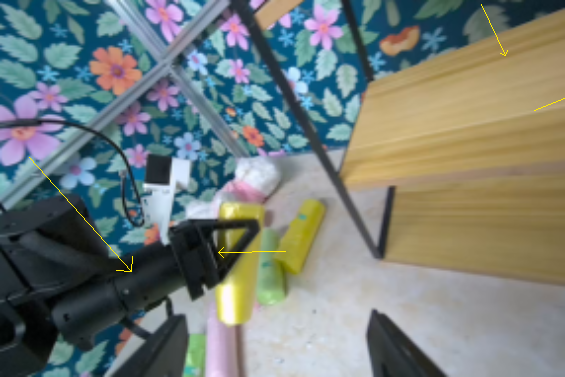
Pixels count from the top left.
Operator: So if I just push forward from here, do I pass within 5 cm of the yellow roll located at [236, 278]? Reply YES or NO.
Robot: NO
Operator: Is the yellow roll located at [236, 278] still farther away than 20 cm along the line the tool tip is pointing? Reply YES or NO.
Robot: NO
